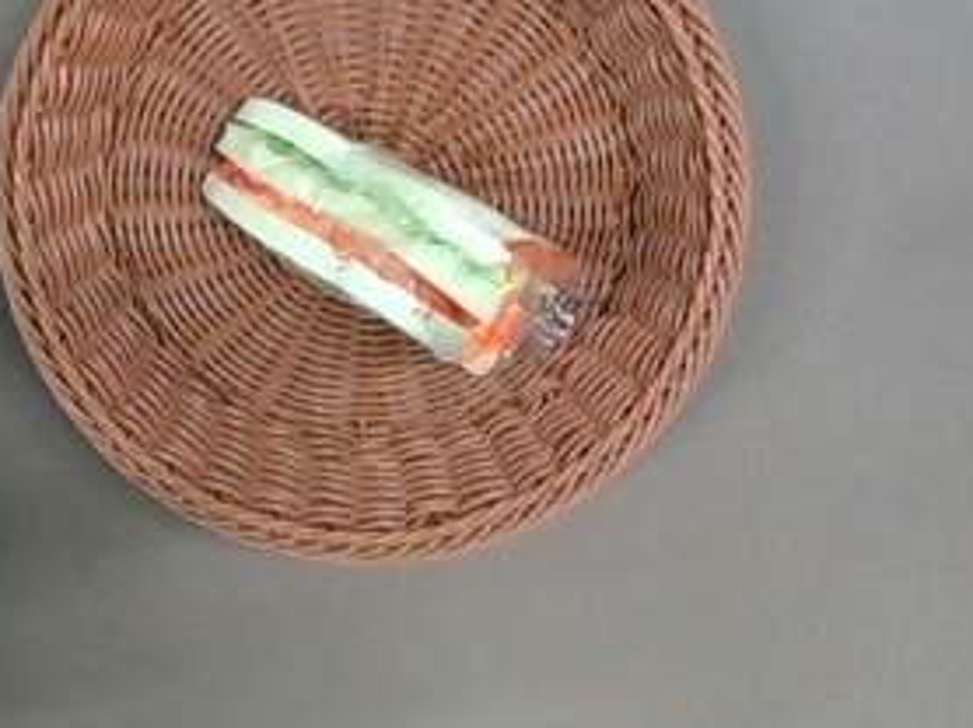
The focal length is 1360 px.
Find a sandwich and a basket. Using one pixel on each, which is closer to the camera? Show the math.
Sandwich: at (386, 232), depth ≈ 48.6 cm
Basket: at (152, 411), depth ≈ 56.8 cm
Comparison: 48.6 < 56.8
Closer: sandwich
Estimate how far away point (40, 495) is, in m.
0.62
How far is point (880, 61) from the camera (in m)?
0.56
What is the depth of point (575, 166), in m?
0.56
